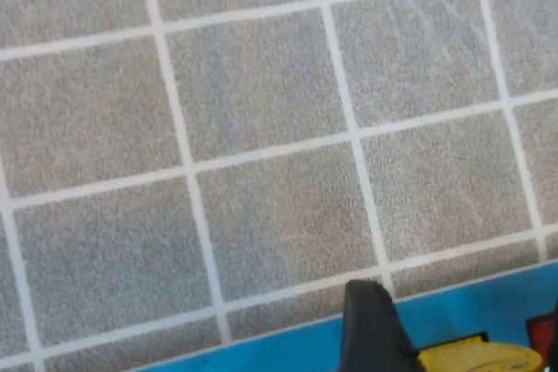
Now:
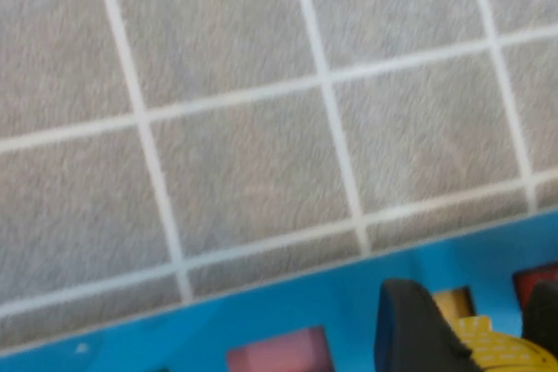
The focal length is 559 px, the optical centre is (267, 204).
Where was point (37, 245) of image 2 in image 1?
[92, 286]
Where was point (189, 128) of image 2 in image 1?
[231, 179]
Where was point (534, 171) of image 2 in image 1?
[544, 223]
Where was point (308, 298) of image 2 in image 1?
[341, 339]
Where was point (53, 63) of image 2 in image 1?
[110, 118]
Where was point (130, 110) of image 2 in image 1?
[179, 163]
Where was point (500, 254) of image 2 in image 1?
[514, 299]
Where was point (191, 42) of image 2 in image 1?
[234, 101]
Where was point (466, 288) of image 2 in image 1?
[483, 334]
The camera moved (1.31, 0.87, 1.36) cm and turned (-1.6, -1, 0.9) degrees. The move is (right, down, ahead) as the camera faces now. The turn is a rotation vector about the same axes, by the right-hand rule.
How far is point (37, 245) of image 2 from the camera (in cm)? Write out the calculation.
Same point in image 1: (92, 286)
Lens distortion: small
Without the rotation = (92, 286) rotated by (1.6, 1, -0.9) degrees = (104, 272)
Shift in x = 104 - 37 = 67 px
Pixels from centre = 104 - 267 = -163 px
Depth = (focal length * move right - pixels from centre * move ahead) / shift = (559 * 1.31 - (-163) * 1.36) / 67 = (732.29 - (-221.68)) / 67 = 953.97 / 67 = 14.2 cm
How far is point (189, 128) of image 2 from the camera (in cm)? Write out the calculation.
Same point in image 1: (231, 179)
Lens distortion: small
Without the rotation = (231, 179) rotated by (1.6, 1, -0.9) degrees = (240, 164)
Shift in x = 240 - 189 = 51 px
Pixels from centre = 240 - 267 = -27 px
Depth = (focal length * move right - pixels from centre * move ahead) / shift = (559 * 1.31 - (-27) * 1.36) / 51 = (732.29 - (-36.72)) / 51 = 769.01 / 51 = 15.1 cm
